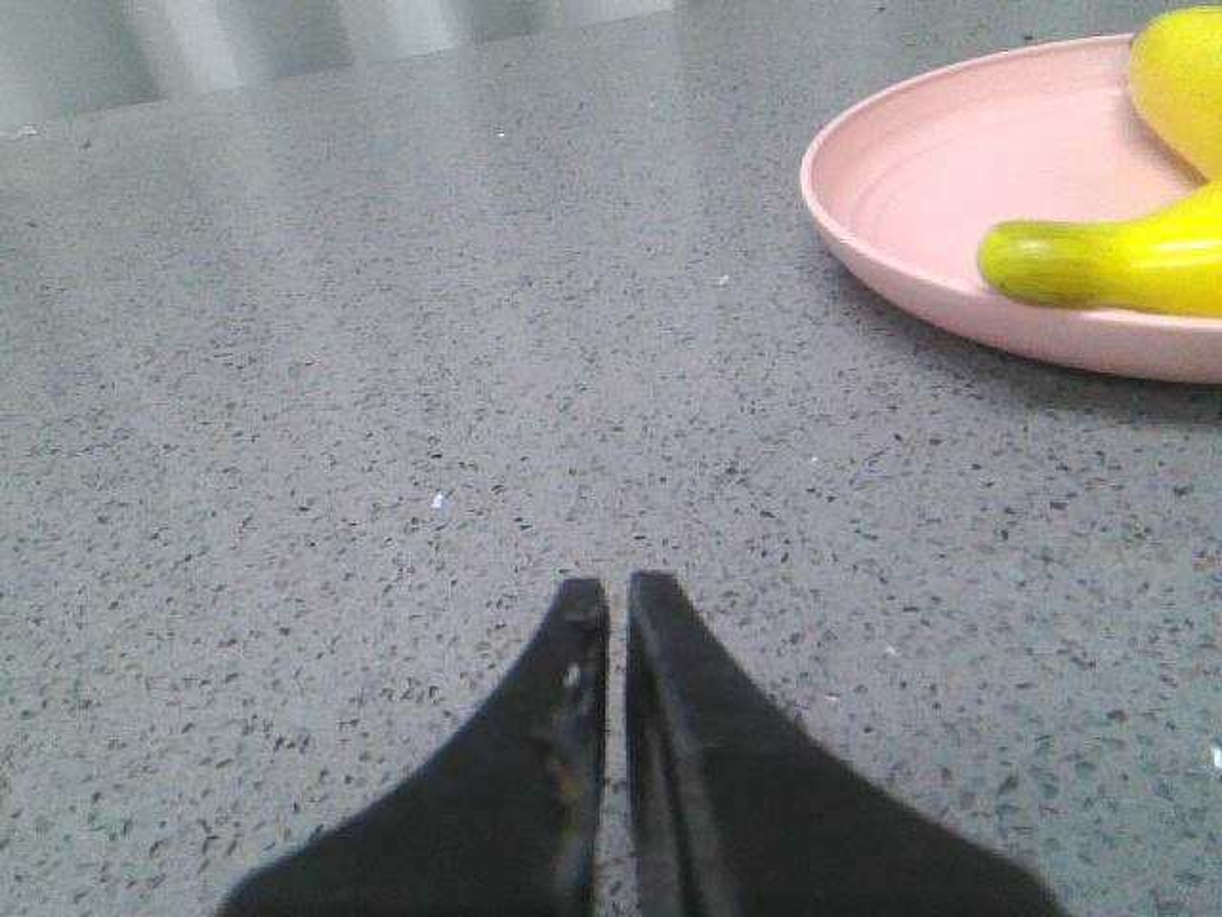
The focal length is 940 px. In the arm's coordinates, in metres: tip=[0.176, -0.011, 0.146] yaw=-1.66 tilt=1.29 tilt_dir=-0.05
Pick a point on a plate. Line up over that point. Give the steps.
Plate: pixel (900, 209)
Where the gripper would land: (635, 869)
Error right in the picture ≈ 0.090 m
Error up in the picture ≈ 0.211 m
Picture right, in the arm's axes = (cos(yaw), sin(yaw)) = (cos(-1.66), sin(-1.66)) = (-0.089, -0.996)
Picture up, in the arm's axes = (-sin(yaw), cos(yaw)) = (0.996, -0.089)
Move = error right * picture right + error up * picture up = 0.090 * (-0.089, -0.996) + 0.211 * (0.996, -0.089) = (0.202, -0.108) m
New position = tip + move = (0.176, -0.011) + (0.202, -0.108) = (0.378, -0.119) m
Distance to move = sqrt(0.202^2 + (-0.108)^2) = 0.229 m
Lined up before the move (within 0.02 m)? 0.229 >= 0.02, so no
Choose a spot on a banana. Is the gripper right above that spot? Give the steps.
Banana: pixel (1108, 260)
Where the gripper would land: (635, 869)
Error right in the picture ≈ 0.098 m
Error up in the picture ≈ 0.095 m
Picture right, in the arm's axes = (cos(yaw), sin(yaw)) = (cos(-1.66), sin(-1.66)) = (-0.089, -0.996)
Picture up, in the arm's axes = (-sin(yaw), cos(yaw)) = (0.996, -0.089)
Move = error right * picture right + error up * picture up = 0.098 * (-0.089, -0.996) + 0.095 * (0.996, -0.089) = (0.086, -0.106) m
New position = tip + move = (0.176, -0.011) + (0.086, -0.106) = (0.262, -0.117) m
Distance to move = sqrt(0.086^2 + (-0.106)^2) = 0.136 m
Lined up (within 0.02 m)? 0.136 >= 0.02, so no
